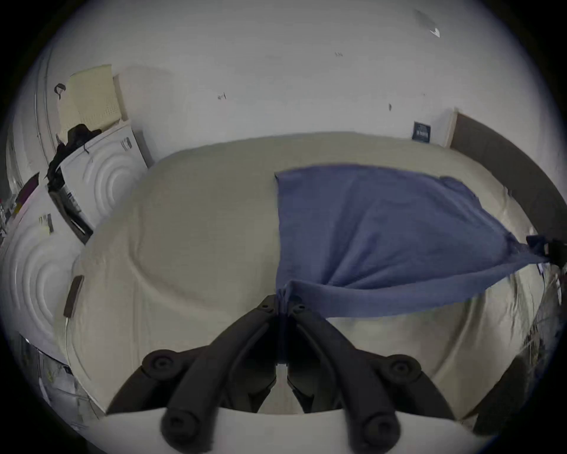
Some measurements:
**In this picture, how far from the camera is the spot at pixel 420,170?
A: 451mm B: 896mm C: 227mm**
A

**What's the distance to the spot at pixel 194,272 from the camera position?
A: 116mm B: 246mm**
B

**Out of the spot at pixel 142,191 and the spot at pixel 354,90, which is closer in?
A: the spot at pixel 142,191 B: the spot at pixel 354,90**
A

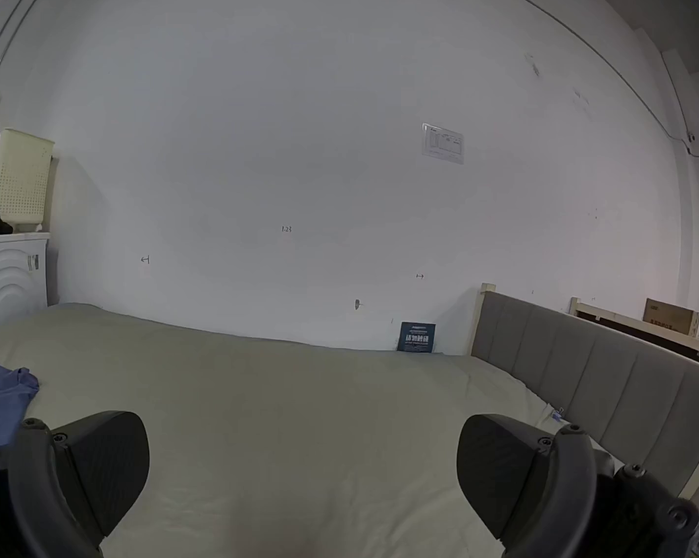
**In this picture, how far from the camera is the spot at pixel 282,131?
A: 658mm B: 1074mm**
B

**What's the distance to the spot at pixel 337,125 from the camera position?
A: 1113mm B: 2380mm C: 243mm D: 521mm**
A

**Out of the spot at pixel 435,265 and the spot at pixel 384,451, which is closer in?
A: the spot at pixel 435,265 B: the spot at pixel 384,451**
B

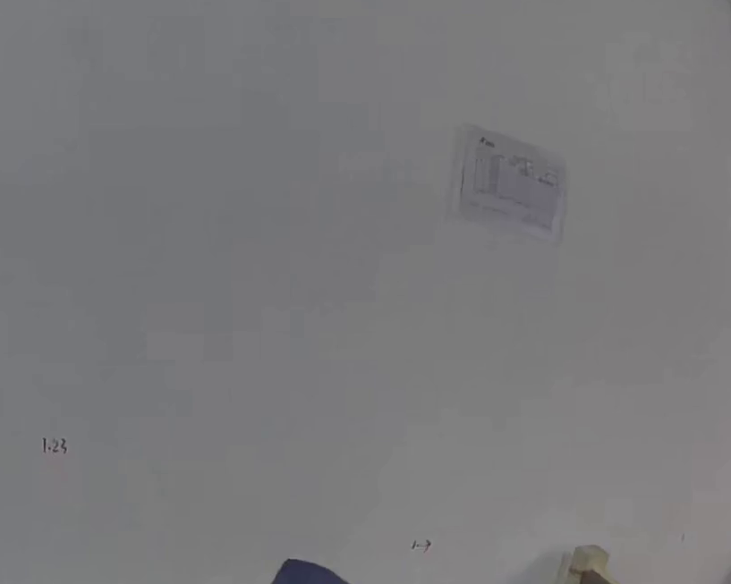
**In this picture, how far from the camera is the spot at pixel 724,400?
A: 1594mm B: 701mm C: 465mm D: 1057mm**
D

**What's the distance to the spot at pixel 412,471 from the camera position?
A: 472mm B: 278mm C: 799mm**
C

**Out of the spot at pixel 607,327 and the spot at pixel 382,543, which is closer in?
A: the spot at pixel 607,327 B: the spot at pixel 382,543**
B

